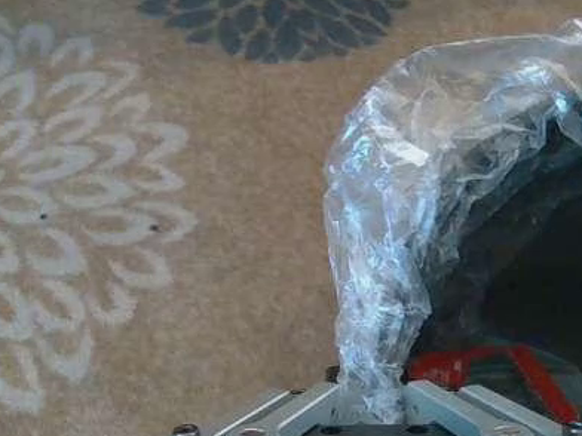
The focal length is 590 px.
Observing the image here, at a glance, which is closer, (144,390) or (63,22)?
(144,390)

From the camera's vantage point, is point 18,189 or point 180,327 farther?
point 18,189

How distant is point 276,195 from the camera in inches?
22.57

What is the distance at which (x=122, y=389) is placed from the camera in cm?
46.2

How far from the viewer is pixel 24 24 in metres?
0.640

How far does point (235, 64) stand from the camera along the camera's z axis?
0.652 meters

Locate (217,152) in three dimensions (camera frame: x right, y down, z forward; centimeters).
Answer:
(-7.2, -6.5, 59.0)

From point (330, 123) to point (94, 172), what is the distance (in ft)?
0.793

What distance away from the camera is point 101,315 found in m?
0.491

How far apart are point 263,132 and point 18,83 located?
244mm

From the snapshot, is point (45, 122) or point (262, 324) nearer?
point (262, 324)

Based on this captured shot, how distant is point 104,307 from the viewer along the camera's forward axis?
1.620ft

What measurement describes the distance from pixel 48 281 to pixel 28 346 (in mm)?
57

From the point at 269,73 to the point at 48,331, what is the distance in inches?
13.70

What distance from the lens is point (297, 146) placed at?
0.606m

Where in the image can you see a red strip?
[548, 390]

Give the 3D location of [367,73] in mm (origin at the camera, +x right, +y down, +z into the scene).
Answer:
(88, -165, 672)

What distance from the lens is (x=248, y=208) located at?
0.561 metres
